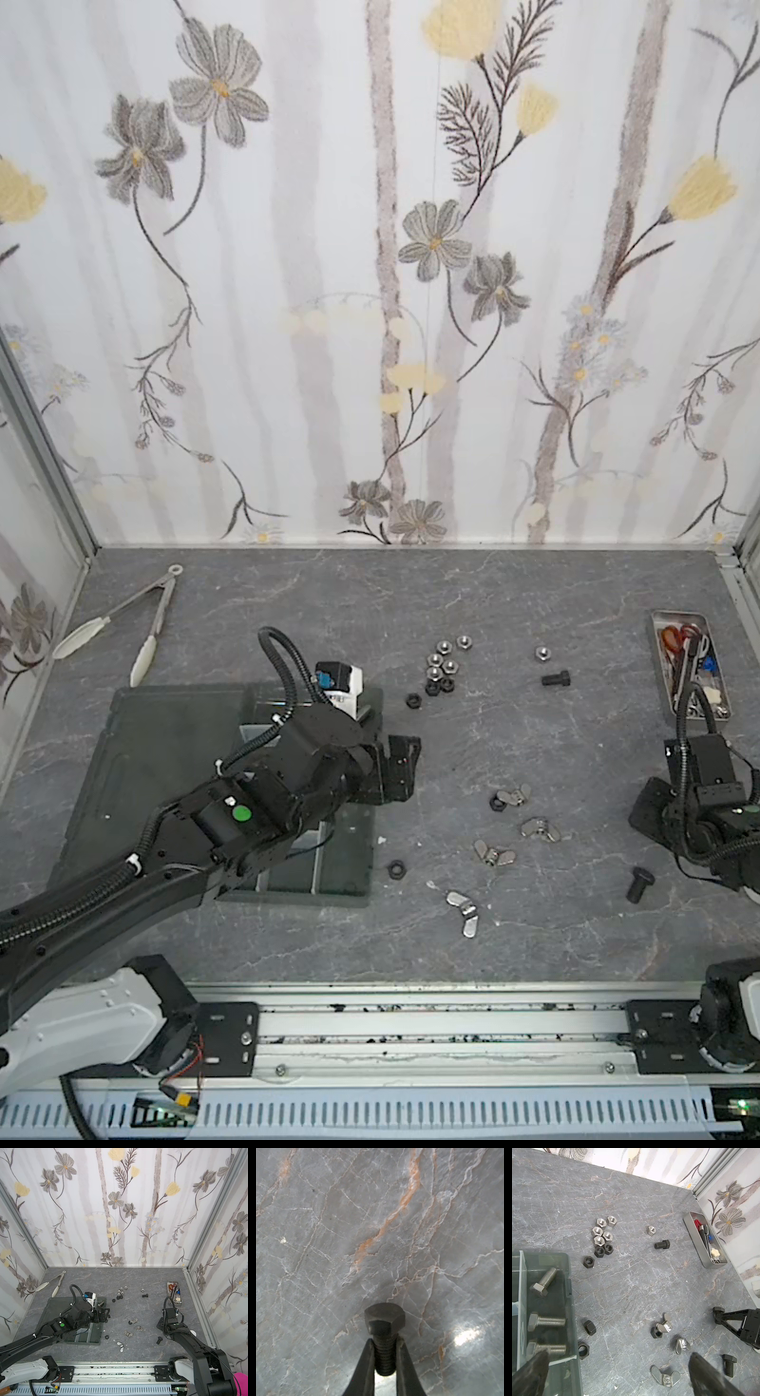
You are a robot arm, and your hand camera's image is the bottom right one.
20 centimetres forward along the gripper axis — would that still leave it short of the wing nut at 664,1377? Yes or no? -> No
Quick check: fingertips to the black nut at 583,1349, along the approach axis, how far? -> ~99 millimetres
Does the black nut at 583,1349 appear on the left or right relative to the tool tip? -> Left
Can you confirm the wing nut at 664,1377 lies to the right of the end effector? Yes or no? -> Yes
